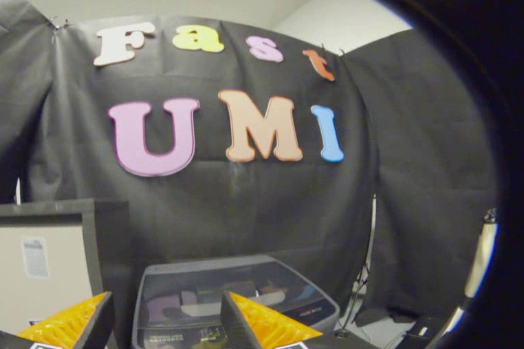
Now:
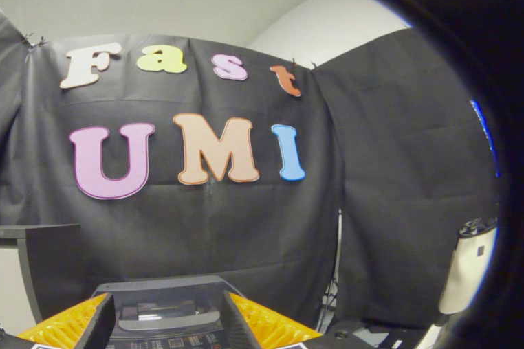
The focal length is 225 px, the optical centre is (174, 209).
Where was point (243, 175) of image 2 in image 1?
[287, 154]
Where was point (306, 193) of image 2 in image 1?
[345, 175]
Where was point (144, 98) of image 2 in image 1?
[185, 75]
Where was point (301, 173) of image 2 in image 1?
[340, 155]
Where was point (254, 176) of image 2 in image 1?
[298, 155]
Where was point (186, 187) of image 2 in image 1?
[232, 164]
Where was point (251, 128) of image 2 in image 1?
[292, 107]
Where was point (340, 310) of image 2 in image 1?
[368, 298]
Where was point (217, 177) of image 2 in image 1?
[263, 155]
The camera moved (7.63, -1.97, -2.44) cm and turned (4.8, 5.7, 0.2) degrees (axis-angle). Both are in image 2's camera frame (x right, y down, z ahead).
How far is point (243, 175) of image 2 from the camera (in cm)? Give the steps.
Same point in image 1: (287, 154)
Lens distortion: too large to triangulate
Depth by eye ≈ 77.1 cm
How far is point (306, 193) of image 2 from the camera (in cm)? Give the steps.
Same point in image 1: (345, 175)
Lens distortion: too large to triangulate
Depth by eye ≈ 85.2 cm
